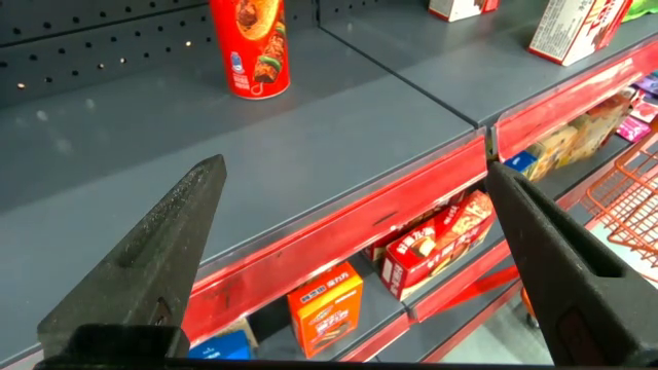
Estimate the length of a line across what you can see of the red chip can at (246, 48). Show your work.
Physical span ≈ 6.3 cm
Opposite edges: (222, 51), (287, 44)
Apparent span = √((287 - 222)² + (51 - 44)²) = 65 px
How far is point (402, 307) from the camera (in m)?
0.641
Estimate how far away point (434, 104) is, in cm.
34.8
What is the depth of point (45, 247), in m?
0.234
